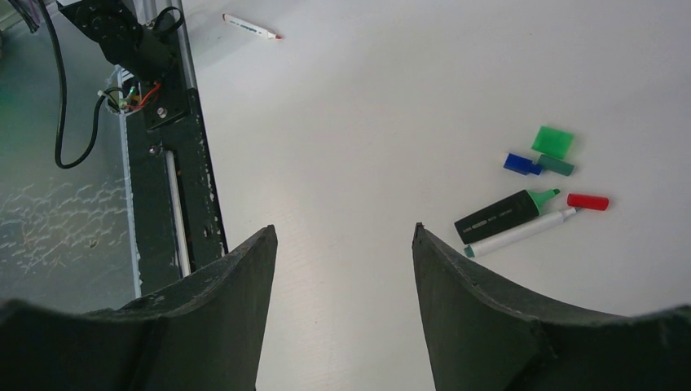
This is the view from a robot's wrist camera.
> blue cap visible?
yes
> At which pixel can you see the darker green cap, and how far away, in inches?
x=556, y=165, 13.0 inches
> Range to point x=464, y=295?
3.4 inches
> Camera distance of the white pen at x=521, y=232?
12.7 inches
